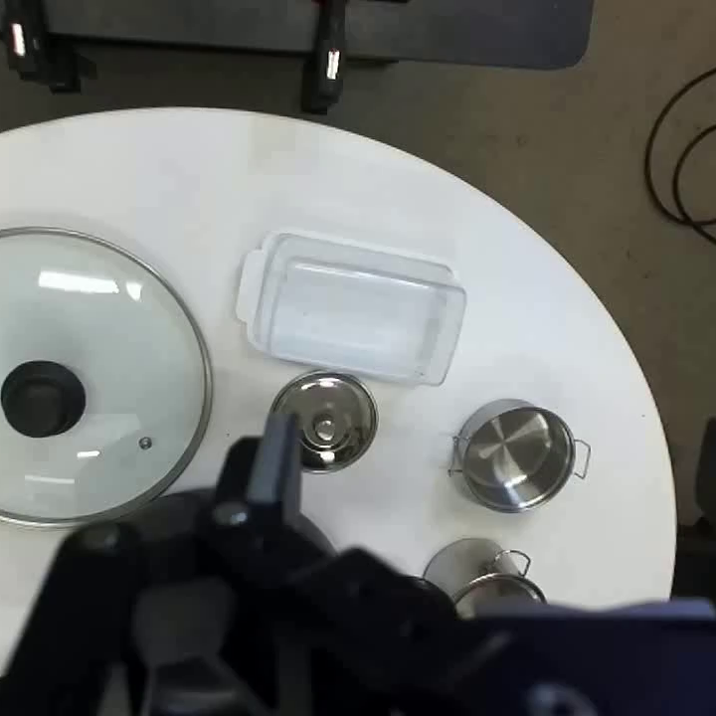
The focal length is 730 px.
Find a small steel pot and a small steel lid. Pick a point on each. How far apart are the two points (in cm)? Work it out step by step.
Small steel pot: pixel (512, 456), depth ≈ 58.2 cm
Small steel lid: pixel (325, 418), depth ≈ 59.1 cm
Gap across the image ≈ 15.3 cm
Depth gap = 59.1 - 58.2 = 0.9 cm
Straight-line distance = sqrt(gap across the image^2 + depth gap^2) = sqrt(15.3^2 + 0.9^2) = 15.3 cm
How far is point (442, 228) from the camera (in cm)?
57.1
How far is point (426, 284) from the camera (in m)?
0.566
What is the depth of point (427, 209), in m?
0.566
